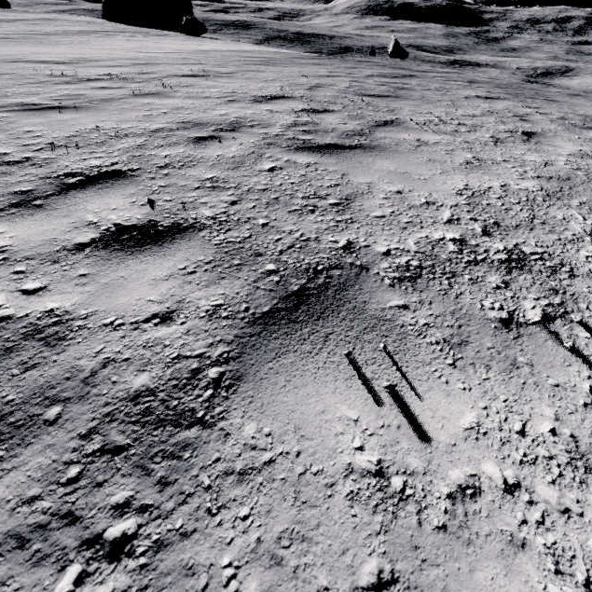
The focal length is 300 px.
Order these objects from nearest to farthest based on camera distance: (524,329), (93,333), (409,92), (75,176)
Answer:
(93,333)
(524,329)
(75,176)
(409,92)

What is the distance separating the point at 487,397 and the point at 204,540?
1082 millimetres

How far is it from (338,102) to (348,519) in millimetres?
6280

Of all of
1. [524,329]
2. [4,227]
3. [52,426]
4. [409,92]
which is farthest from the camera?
[409,92]

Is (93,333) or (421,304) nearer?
(93,333)

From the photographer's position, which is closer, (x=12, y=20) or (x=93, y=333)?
(x=93, y=333)

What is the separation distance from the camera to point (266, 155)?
3.03 metres

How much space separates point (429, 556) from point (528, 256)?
184 cm

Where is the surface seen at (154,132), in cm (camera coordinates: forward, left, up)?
(344, 163, 188)

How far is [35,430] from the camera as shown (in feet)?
3.28

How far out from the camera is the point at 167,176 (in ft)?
8.31

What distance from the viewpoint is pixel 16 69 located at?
6.95m

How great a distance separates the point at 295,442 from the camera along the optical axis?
1.00 metres

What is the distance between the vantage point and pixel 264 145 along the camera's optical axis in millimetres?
3262

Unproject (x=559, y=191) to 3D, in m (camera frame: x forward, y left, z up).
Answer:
(2.75, -2.42, 0.96)

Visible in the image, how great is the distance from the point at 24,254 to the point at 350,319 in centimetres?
183

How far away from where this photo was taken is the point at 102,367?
3.89 feet

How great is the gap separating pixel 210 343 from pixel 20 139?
371cm

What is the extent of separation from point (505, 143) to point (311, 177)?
318cm

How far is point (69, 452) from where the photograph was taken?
3.13 feet

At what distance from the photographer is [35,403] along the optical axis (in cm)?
107

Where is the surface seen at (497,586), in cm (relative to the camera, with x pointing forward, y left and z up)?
(76, -51, -74)
